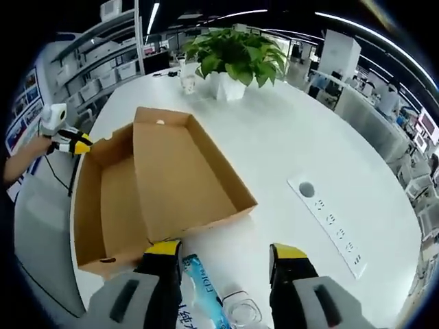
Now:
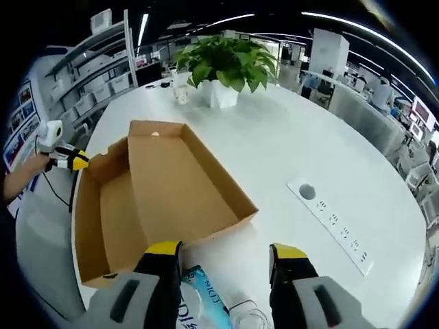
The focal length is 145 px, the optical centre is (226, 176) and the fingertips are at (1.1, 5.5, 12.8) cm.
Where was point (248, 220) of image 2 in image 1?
[247, 212]
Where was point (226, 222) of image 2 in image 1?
[226, 213]
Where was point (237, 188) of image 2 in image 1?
[239, 181]
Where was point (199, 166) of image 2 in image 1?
[203, 156]
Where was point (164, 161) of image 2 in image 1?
[169, 149]
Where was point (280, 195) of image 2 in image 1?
[280, 191]
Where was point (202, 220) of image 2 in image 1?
[201, 209]
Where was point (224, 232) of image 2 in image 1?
[222, 222]
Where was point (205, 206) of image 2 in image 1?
[206, 196]
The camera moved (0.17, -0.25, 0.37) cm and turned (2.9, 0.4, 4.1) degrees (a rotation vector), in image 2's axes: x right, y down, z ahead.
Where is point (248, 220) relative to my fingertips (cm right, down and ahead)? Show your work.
Same point in image 1: (247, 212)
Lens distortion: small
With the camera's turn undone = (247, 212) rotated by (-2.9, -0.4, -4.1) degrees = (249, 218)
Parallax in y = 218 - 220 = -2 px, too small to triangulate
Depth by eye ≈ 22.2 cm
Right of the camera ≈ 3.5 cm
Down from the camera ≈ 6.9 cm
From the fingertips = (right, down, depth) - fingertips = (3.5, 6.9, 22.2) - (1.1, 5.5, 12.8) = (2.4, 1.4, 9.4) cm
If I closed now, would that point be between the fingertips? no
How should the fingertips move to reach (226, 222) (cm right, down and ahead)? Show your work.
Same point in image 1: (226, 213)
Lens distortion: small
With the camera's turn undone = (226, 213) rotated by (-2.9, -0.4, -4.1) degrees = (228, 221)
Parallax in x = 228 - 226 = 2 px, too small to triangulate
Depth by eye ≈ 23.1 cm
Right of the camera ≈ 0.0 cm
Down from the camera ≈ 7.5 cm
From the fingertips = (right, down, depth) - fingertips = (0.0, 7.5, 23.1) - (1.1, 5.5, 12.8) = (-1.1, 2.0, 10.3) cm
If I closed now, would that point be between the fingertips? no
